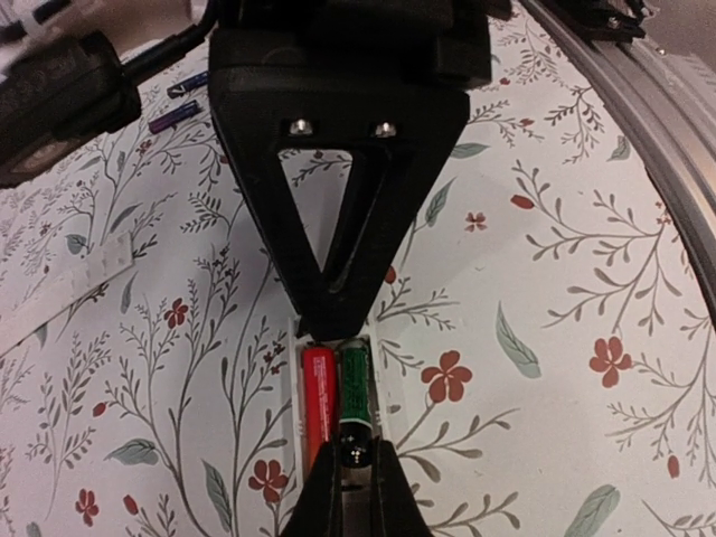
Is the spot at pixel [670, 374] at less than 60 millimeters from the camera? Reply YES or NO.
NO.
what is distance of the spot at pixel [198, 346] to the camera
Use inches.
Relative to the camera, the spot at pixel [198, 346] sits at a depth of 6.0 inches.
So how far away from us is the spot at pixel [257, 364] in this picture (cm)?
From the viewpoint of this photo, the spot at pixel [257, 364] is 14.4 centimeters away.
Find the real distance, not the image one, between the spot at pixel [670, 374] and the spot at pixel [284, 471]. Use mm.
The direct distance between the spot at pixel [670, 374] and the spot at pixel [284, 471] works out to 149 millimeters.
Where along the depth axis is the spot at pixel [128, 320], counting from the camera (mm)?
Seen from the camera, the spot at pixel [128, 320] lies at a depth of 168 millimeters.
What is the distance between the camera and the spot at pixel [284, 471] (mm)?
Looking through the camera, the spot at pixel [284, 471] is about 120 millimeters away.
